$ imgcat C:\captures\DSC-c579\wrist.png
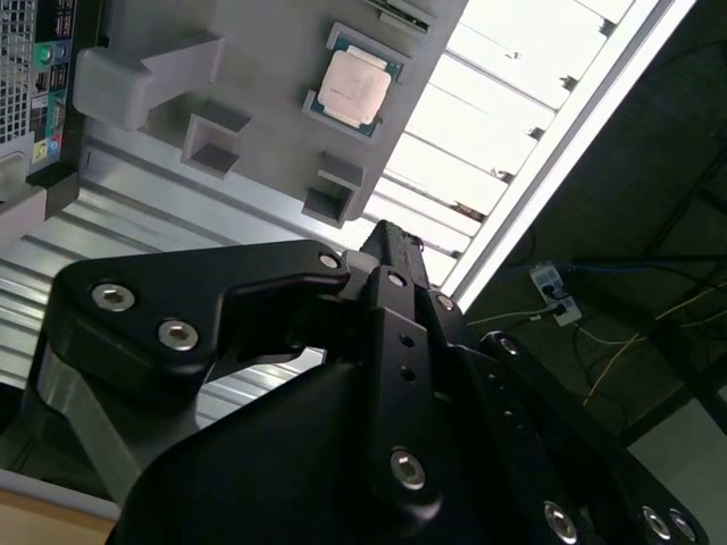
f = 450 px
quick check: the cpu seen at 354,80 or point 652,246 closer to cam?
the cpu seen at 354,80
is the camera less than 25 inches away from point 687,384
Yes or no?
no
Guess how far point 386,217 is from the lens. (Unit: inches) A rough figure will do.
15 inches
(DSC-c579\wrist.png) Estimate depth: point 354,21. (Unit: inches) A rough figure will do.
12 inches
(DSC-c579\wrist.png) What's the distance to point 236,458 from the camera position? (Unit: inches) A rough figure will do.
2 inches
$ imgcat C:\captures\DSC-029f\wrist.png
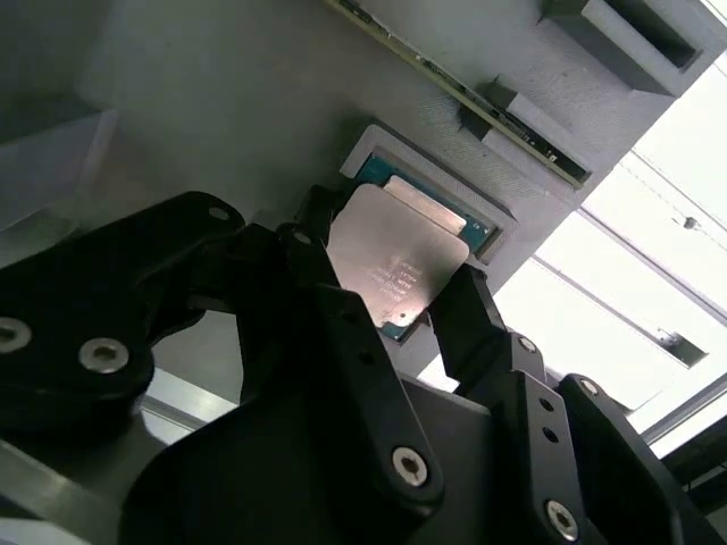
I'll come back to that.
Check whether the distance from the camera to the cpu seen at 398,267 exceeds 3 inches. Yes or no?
yes
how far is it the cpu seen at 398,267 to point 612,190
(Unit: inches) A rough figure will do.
3 inches
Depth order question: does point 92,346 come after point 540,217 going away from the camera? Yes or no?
no
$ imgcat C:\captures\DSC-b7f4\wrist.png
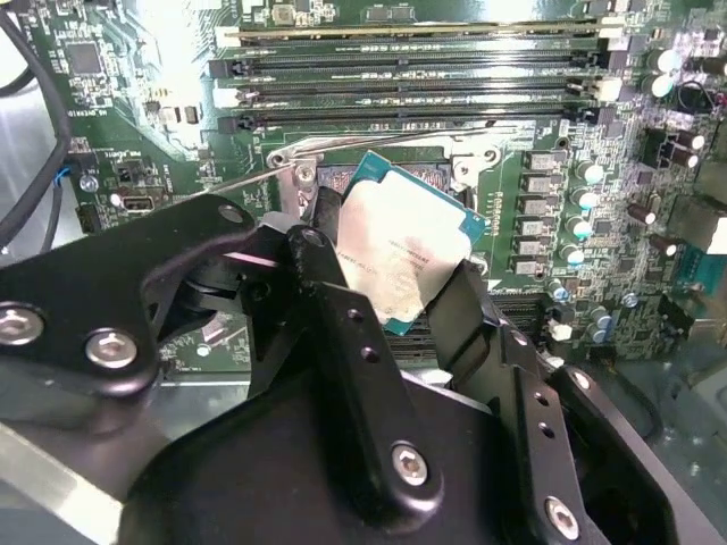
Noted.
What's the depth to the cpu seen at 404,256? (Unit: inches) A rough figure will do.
6 inches
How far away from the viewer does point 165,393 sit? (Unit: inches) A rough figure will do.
10 inches
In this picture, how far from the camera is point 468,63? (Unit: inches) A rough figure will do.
7 inches
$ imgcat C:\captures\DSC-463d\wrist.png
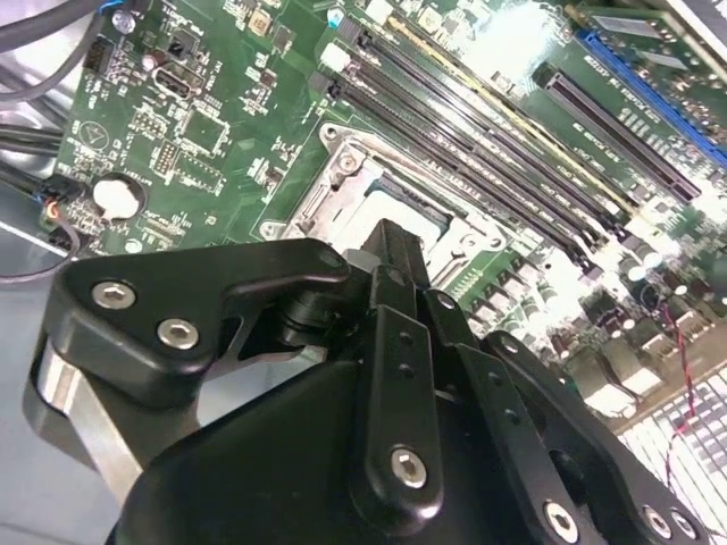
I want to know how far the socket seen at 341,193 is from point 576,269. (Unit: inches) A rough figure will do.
5 inches
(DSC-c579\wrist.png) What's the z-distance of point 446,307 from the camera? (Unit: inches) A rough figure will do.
5 inches
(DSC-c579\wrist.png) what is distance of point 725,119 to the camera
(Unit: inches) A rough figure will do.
43 inches
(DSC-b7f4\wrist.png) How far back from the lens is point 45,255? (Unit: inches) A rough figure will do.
3 inches
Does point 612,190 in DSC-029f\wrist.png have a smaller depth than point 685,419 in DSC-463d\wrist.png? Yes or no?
yes
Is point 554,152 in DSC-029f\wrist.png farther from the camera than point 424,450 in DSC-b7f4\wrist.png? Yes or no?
yes
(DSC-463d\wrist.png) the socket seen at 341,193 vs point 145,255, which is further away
the socket seen at 341,193
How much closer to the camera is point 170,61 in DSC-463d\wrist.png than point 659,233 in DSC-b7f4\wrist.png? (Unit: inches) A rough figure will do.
2 inches
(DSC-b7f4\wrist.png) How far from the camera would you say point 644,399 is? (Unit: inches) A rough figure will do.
9 inches
